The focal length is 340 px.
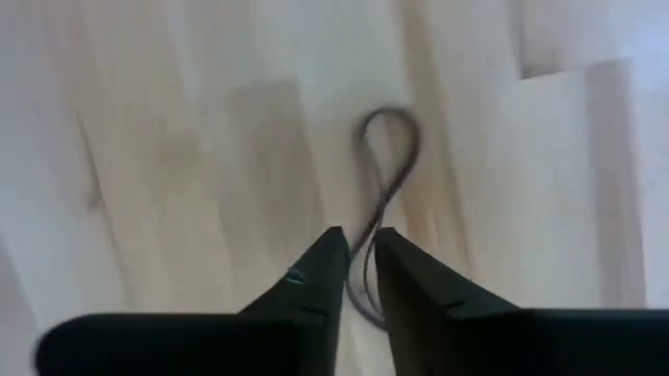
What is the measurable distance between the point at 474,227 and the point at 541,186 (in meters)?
0.03

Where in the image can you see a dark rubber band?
(390,157)

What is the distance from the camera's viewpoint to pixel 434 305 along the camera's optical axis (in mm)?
62

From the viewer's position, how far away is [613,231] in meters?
0.15

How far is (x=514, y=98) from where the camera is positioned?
13.8cm

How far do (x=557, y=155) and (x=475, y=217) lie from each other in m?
0.04

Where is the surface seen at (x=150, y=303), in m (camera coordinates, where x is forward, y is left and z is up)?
(0.150, 0.081, -0.052)

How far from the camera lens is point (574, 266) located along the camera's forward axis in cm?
14.8

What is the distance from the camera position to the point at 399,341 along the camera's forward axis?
0.08m

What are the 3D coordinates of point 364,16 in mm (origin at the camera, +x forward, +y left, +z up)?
(133, -12, 66)

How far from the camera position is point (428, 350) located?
0.214 ft

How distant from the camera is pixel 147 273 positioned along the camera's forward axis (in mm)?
147

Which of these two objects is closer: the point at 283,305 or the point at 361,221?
the point at 283,305

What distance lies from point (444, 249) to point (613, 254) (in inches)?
2.92

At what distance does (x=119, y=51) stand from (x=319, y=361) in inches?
5.70

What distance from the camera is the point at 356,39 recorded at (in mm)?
134
